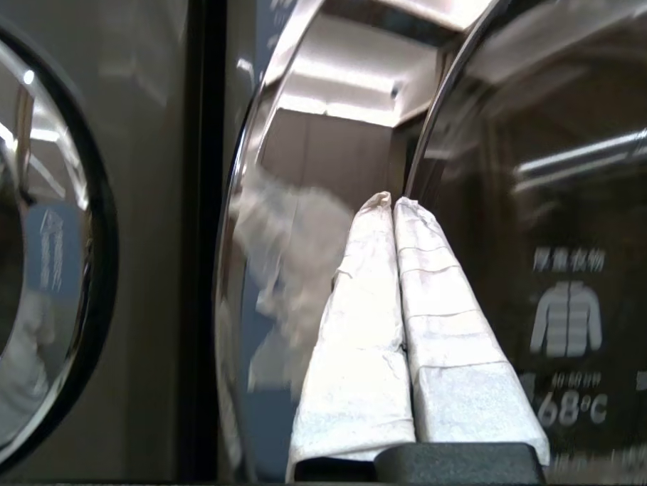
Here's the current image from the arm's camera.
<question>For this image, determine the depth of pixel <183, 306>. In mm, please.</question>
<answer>~499 mm</answer>
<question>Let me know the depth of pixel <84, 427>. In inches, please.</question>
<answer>~18.9 in</answer>
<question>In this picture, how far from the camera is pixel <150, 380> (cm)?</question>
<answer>~49.1 cm</answer>
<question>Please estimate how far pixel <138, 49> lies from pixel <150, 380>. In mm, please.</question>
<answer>~323 mm</answer>
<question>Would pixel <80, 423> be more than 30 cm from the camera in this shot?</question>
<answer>Yes</answer>
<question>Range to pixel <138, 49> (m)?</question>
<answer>~0.442 m</answer>
